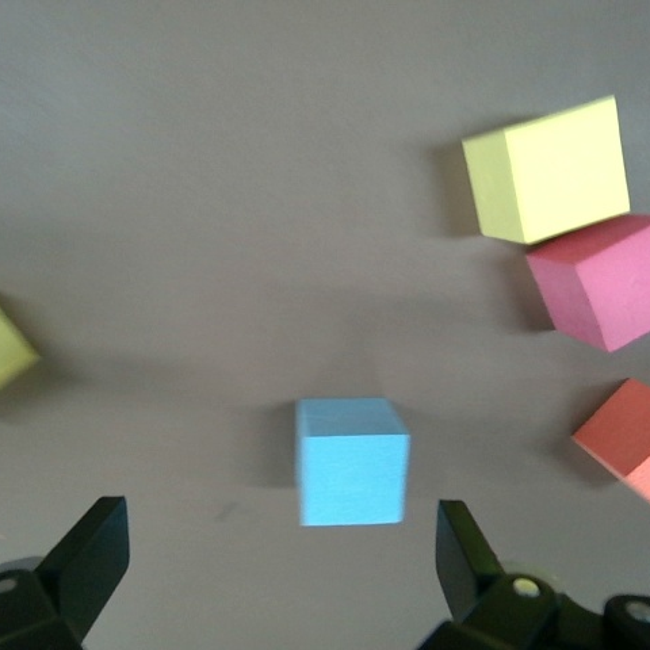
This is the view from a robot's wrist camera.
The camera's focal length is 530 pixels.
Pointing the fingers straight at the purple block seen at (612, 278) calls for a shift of 17.6 centimetres to the right and 8.0 centimetres up.
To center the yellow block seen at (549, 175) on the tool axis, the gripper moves 13.2 centimetres to the right and 13.3 centimetres up.
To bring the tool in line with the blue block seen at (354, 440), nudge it right.
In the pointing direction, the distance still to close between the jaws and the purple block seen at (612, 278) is 13.4 centimetres.
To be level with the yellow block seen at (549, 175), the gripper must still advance 12.0 centimetres.
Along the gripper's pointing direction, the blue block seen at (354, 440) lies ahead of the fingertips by 13.5 centimetres.
